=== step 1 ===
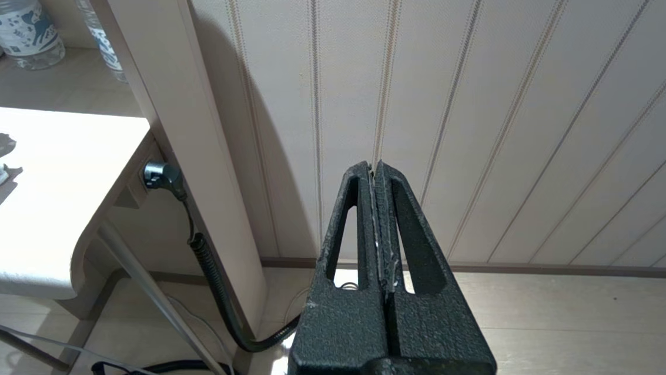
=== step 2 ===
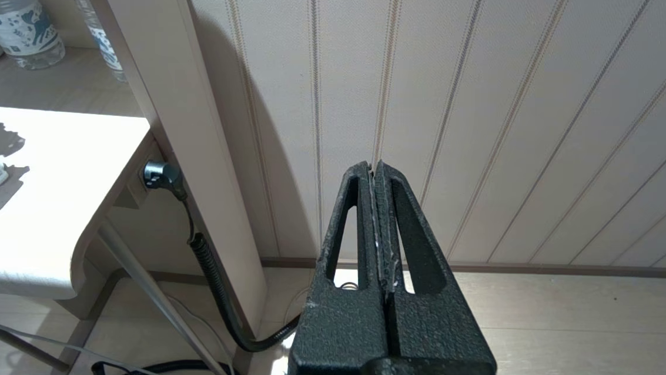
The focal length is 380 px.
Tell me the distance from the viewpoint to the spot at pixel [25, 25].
roughly 49.9 centimeters
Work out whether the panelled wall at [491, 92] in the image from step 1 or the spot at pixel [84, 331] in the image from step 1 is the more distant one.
the spot at pixel [84, 331] in the image from step 1
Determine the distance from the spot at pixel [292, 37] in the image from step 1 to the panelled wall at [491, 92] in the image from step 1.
roughly 33.5 centimeters
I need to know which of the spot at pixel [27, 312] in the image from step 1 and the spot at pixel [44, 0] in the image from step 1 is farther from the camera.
the spot at pixel [27, 312] in the image from step 1
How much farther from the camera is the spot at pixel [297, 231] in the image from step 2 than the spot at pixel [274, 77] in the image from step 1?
36.6 centimeters
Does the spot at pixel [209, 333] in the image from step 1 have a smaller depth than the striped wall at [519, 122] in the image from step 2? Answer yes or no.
no
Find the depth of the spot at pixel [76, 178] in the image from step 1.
roughly 39.9 centimeters
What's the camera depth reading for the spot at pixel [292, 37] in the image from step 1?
roughly 59.8 centimeters
